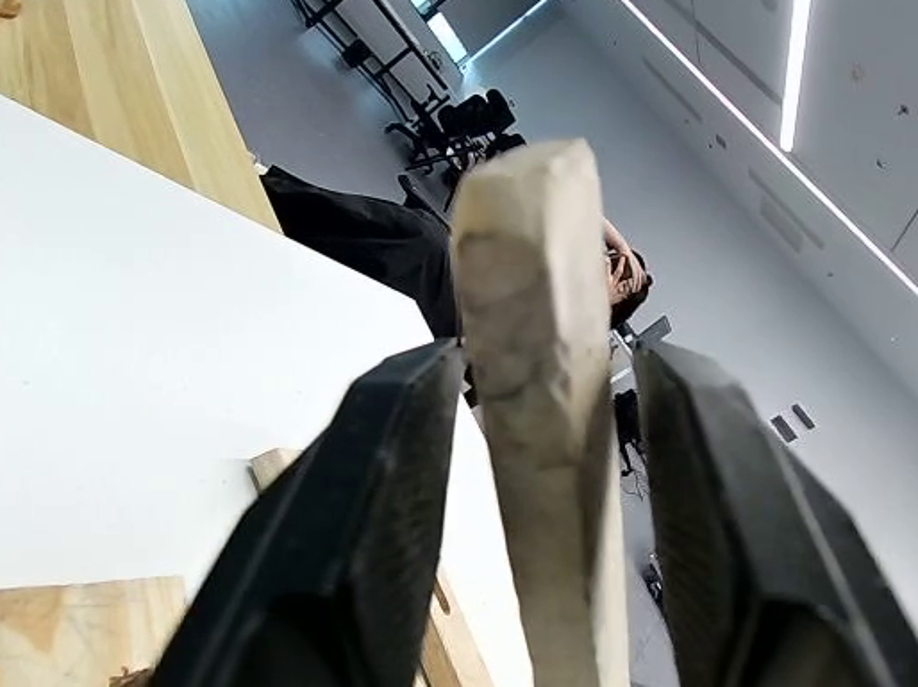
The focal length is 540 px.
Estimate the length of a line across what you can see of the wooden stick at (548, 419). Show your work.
Real size: about 1.9 cm
Endpoints: (486, 424), (611, 414)
Size in the image = sqrt((611 - 486)^2 + (424 - 414)^2) = 125 px
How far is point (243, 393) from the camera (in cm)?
34.1
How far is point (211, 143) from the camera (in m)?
0.535
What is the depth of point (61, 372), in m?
0.247
